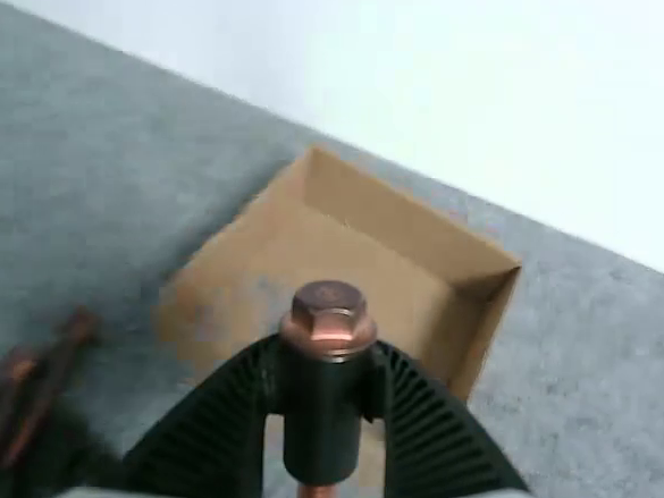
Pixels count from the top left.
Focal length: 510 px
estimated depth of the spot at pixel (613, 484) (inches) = 11.0
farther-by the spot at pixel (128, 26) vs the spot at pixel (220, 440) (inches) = 12.6
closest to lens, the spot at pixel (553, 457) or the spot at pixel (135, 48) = spot at pixel (553, 457)
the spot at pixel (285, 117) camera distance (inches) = 16.4
